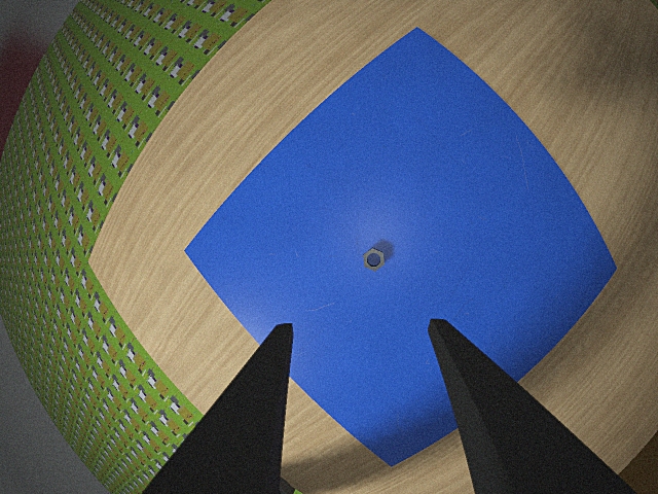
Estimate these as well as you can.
depth of the spot at [619, 233]
a: 22 centimetres b: 11 centimetres c: 6 centimetres
Answer:
a
Let me know the depth of the nut @ [370, 266].
a: 55 centimetres b: 26 centimetres
Answer:
b
how far away is the spot at [88, 346] from the camera in this shot
a: 647 centimetres b: 309 centimetres c: 1355 centimetres d: 148 centimetres
Answer:
d
What's the range from the camera to the spot at [455, 295]?
a: 26 centimetres b: 54 centimetres
Answer:
a
I need the depth offset of the spot at [89, 195] relative to the spot at [427, 138], please.
a: 111 centimetres b: 220 centimetres c: 56 centimetres
Answer:
a
From this vantage point, how far off is the spot at [508, 142]?
a: 9 centimetres b: 24 centimetres c: 14 centimetres
Answer:
b
Estimate the true distance between the spot at [508, 142] and the nut @ [370, 266].
a: 20 centimetres b: 10 centimetres c: 41 centimetres d: 5 centimetres
Answer:
a
